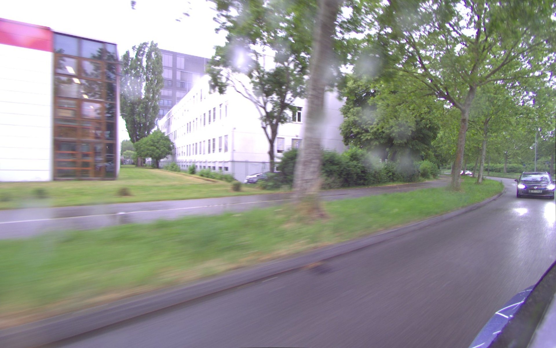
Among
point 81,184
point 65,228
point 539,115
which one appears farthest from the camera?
point 539,115

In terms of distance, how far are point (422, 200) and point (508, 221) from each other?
3.31 metres

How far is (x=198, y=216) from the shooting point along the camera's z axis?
773 centimetres

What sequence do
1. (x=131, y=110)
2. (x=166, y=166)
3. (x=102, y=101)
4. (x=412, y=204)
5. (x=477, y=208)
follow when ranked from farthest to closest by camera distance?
(x=131, y=110) → (x=166, y=166) → (x=102, y=101) → (x=477, y=208) → (x=412, y=204)

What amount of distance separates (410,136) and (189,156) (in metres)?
36.3

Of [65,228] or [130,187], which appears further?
[130,187]

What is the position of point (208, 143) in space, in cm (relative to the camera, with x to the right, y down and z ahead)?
(-922, -368, 4039)

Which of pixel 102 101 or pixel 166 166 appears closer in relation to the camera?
pixel 102 101

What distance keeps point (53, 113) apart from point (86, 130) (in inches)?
87.0

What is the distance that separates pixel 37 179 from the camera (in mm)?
17137

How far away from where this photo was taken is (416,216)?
339 inches

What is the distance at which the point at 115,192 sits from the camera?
1254 cm

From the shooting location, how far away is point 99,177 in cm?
1873

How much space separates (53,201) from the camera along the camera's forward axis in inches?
380

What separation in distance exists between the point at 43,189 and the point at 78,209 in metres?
5.00

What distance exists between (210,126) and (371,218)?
33659mm

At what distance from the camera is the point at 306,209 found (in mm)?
7451

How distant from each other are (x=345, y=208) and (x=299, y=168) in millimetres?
2483

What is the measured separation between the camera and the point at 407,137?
29.3m

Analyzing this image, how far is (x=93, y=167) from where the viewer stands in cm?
1960

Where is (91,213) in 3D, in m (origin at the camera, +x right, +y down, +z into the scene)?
(-5.32, 1.19, 8.37)

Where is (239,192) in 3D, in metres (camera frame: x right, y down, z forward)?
(-1.73, 1.04, 14.48)

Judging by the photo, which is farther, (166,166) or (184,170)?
(166,166)
